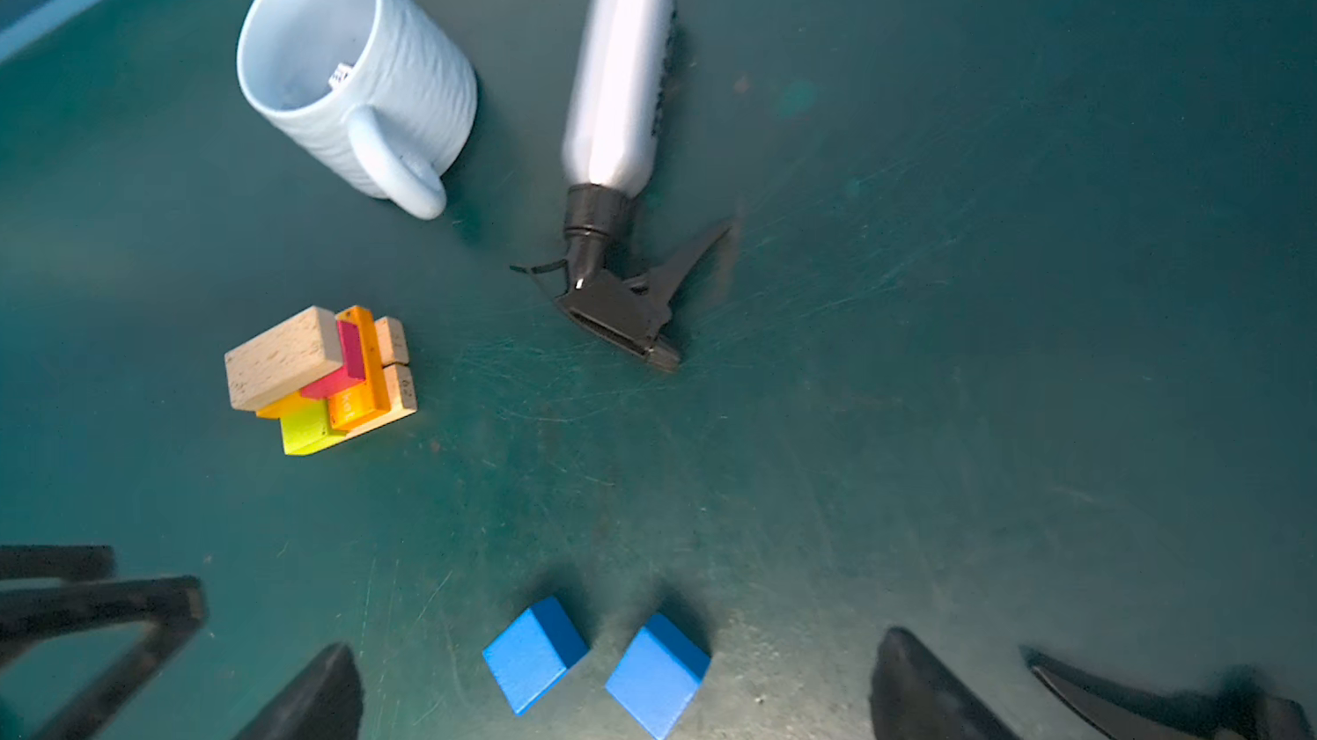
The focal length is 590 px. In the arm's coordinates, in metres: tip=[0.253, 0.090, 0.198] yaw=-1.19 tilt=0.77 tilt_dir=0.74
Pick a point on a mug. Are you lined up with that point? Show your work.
Mug: pixel (356, 76)
Where the gripper would land, going straight down: (727, 554)
Offset right in the image ≈ -0.153 m
Offset up in the image ≈ 0.204 m
Image right, in the arm's axes = (cos(yaw), sin(yaw)) = (cos(-1.19), sin(-1.19)) = (0.372, -0.928)
Image up, in the arm's axes = (-sin(yaw), cos(yaw)) = (0.928, 0.372)
Move = offset right × image right + offset up × image up = -0.153 × (0.372, -0.928) + 0.204 × (0.928, 0.372) = (0.132, 0.218) m
New position = tip + move = (0.253, 0.090) + (0.132, 0.218) = (0.385, 0.308) m
Distance to move = √(0.132² + 0.218²) = 0.255 m
Lined up (within 0.02 m)? 0.255 ≥ 0.02, so no
